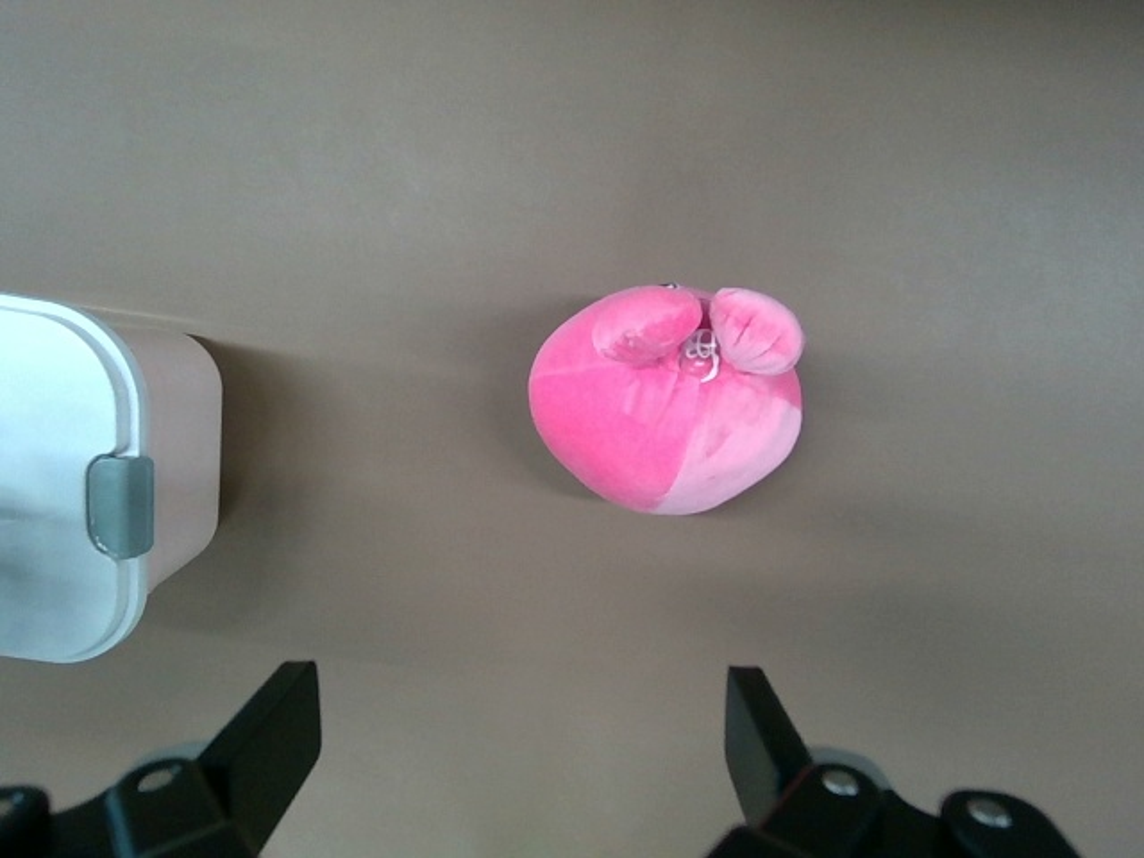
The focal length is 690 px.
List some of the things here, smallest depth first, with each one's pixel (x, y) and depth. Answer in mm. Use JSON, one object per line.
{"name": "pink plush toy", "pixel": [671, 399], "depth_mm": 399}
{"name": "plastic container", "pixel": [109, 438], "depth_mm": 419}

